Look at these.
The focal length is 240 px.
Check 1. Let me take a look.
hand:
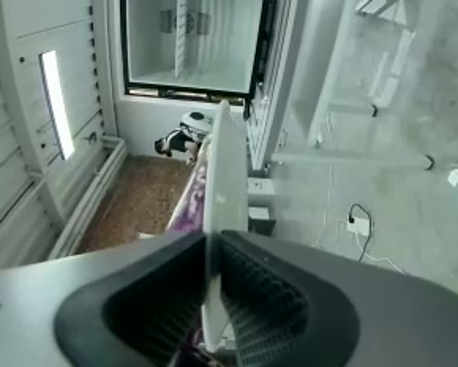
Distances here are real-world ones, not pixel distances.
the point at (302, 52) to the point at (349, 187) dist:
121.0 cm
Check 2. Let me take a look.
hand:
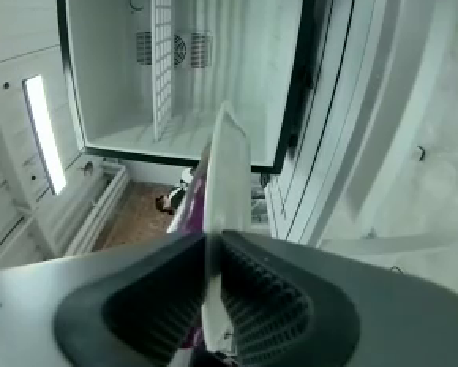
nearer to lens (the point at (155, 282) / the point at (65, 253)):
the point at (155, 282)
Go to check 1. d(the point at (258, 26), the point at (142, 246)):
73.1 cm
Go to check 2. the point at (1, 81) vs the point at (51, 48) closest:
the point at (1, 81)
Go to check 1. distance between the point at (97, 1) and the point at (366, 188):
396.8 cm
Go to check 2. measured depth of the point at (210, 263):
11.6 cm
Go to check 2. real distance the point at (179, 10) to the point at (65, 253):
329.8 cm
